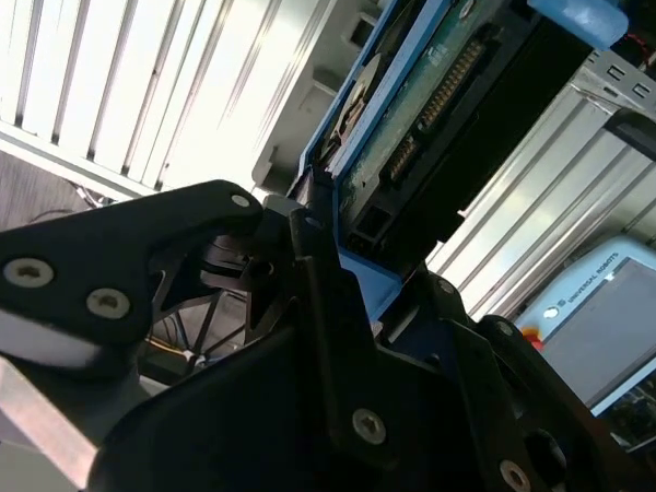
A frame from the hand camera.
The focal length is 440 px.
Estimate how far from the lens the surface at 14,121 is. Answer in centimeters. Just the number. 47.0
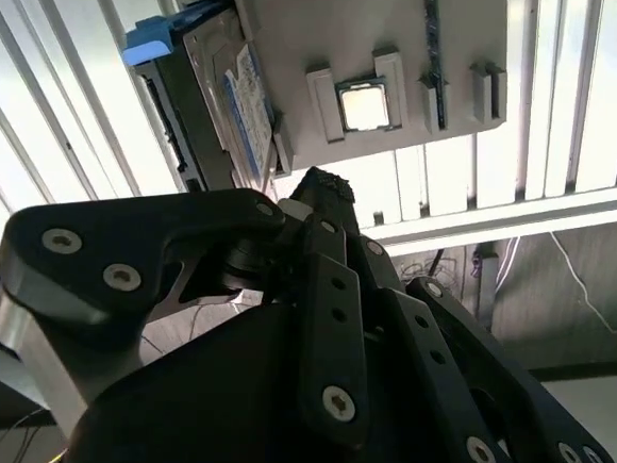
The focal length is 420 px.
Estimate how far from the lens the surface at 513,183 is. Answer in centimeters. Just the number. 35.2
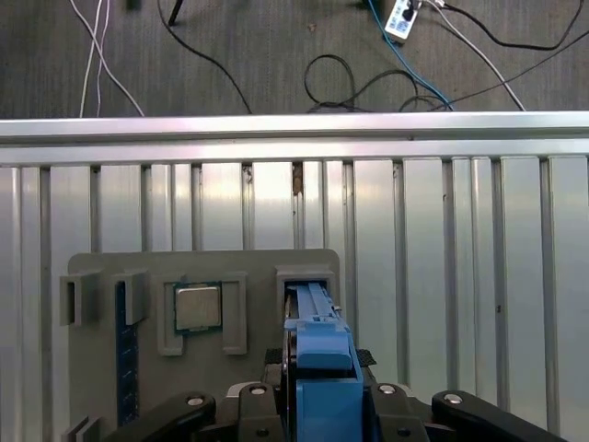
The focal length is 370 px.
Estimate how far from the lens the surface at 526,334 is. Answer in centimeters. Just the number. 29.0
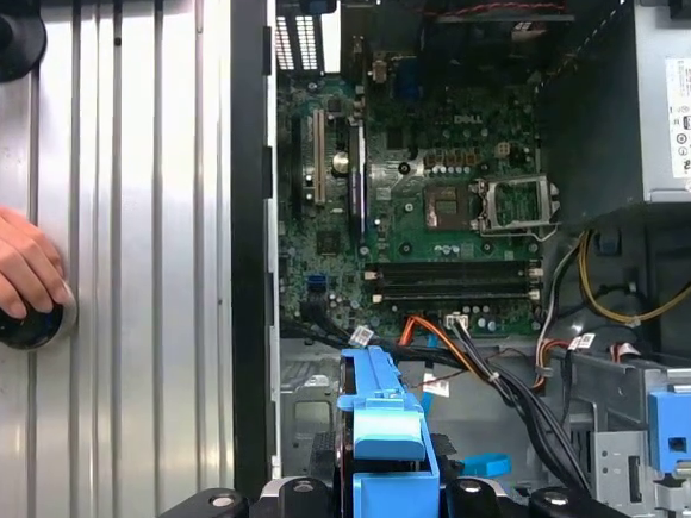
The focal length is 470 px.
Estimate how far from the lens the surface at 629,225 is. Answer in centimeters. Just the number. 41.8
